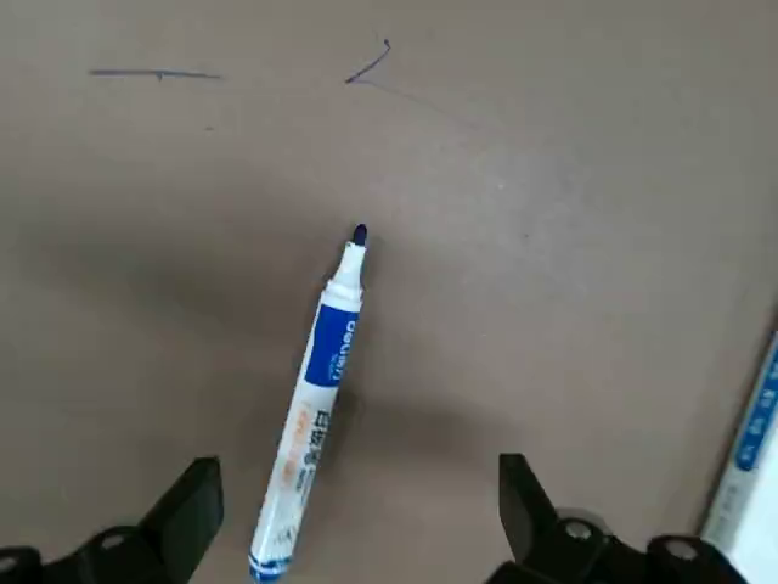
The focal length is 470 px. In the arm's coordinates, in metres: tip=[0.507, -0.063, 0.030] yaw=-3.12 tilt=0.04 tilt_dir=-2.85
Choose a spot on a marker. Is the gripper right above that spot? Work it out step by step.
Marker: pixel (331, 340)
Going straight down, the gripper lands at: (366, 429)
Offset right in the image ≈ -0.011 m
Offset up in the image ≈ 0.038 m
Image right, in the arm's axes = (cos(yaw), sin(yaw)) = (cos(-3.12), sin(-3.12)) = (-1.000, -0.022)
Image up, in the arm's axes = (-sin(yaw), cos(yaw)) = (0.022, -1.000)
Move = offset right × image right + offset up × image up = -0.011 × (-1.000, -0.022) + 0.038 × (0.022, -1.000) = (0.012, -0.038) m
Goal = tip + move = (0.507, -0.063) + (0.012, -0.038) = (0.519, -0.101) m
Distance to move = √(0.012² + (-0.038)²) = 0.040 m
Lined up (within 0.02 m)? 0.040 ≥ 0.02, so no
